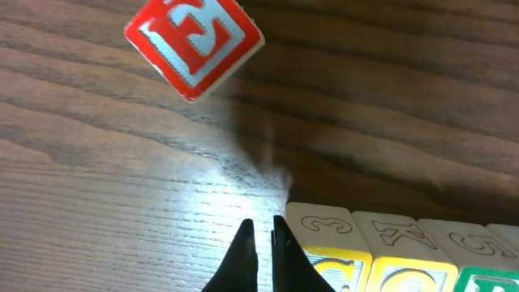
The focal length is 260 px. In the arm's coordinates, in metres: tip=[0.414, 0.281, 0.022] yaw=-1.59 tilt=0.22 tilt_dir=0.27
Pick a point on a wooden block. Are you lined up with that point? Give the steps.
Wooden block: at (482, 255)
Spot straight below the gripper: (260, 206)
Error right in the image ~ 0.084 m
Error up in the image ~ -0.006 m
Image right, in the arm's axes = (cos(yaw), sin(yaw)) = (cos(-1.59), sin(-1.59)) = (-0.019, -1.000)
Image up, in the arm's axes = (-sin(yaw), cos(yaw)) = (1.000, -0.019)
Move = error right * image right + error up * image up = 0.084 * (-0.019, -1.000) + (-0.006) * (1.000, -0.019) = (-0.008, -0.084) m
New position = tip + move = (0.414, 0.281) + (-0.008, -0.084) = (0.406, 0.197) m
Distance to move = sqrt((-0.008)**2 + (-0.084)**2) = 0.084 m
Lined up (within 0.02 m)? 0.084 >= 0.02, so no
